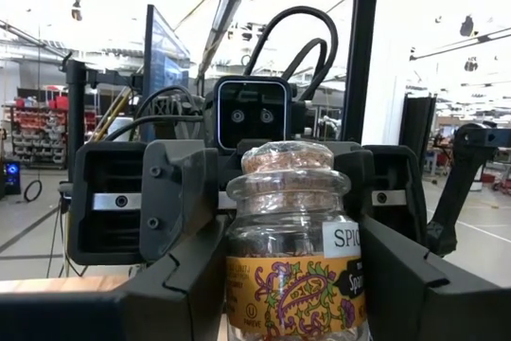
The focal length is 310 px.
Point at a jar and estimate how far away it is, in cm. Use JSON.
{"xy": [295, 298], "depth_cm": 7.5}
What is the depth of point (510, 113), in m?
4.580
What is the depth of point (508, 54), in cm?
429.2
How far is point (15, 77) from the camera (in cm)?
469.7
